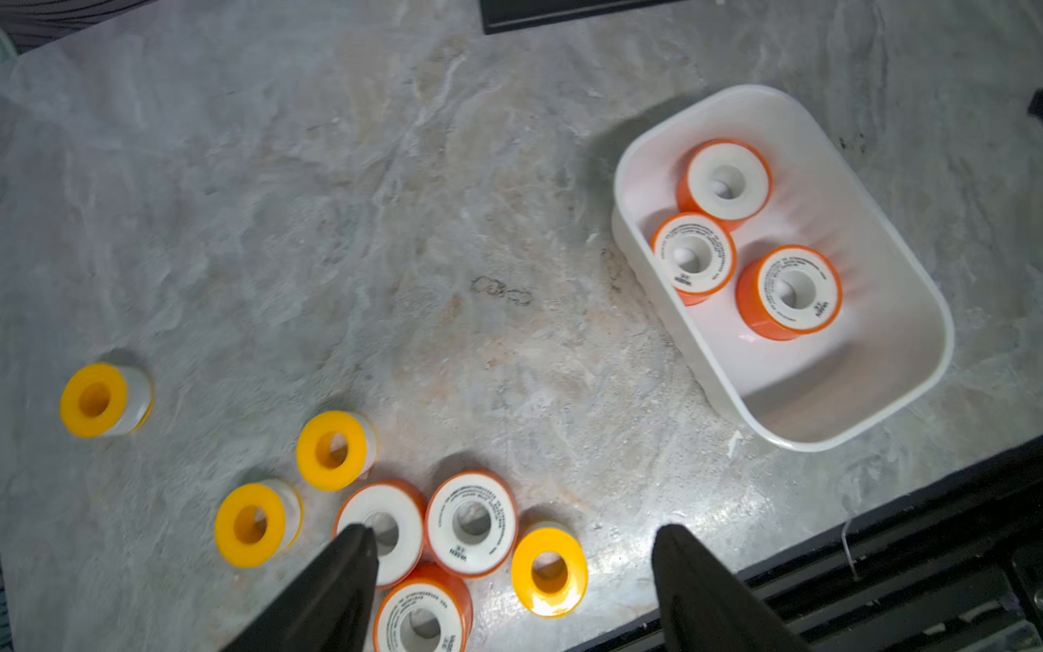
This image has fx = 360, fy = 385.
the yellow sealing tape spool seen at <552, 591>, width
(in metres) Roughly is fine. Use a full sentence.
The yellow sealing tape spool seen at <552, 591> measures 0.06 metres across.
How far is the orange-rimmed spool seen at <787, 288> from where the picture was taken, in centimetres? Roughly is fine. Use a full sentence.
The orange-rimmed spool seen at <787, 288> appears at a camera distance of 32 centimetres.
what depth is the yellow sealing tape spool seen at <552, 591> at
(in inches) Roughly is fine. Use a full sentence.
The camera sees the yellow sealing tape spool seen at <552, 591> at a depth of 11 inches.
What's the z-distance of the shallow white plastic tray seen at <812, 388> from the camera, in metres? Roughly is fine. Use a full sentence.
The shallow white plastic tray seen at <812, 388> is at a depth of 0.30 metres.
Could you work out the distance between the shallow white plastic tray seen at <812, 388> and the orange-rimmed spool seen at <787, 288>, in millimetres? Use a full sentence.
The distance of the shallow white plastic tray seen at <812, 388> from the orange-rimmed spool seen at <787, 288> is about 81 millimetres.
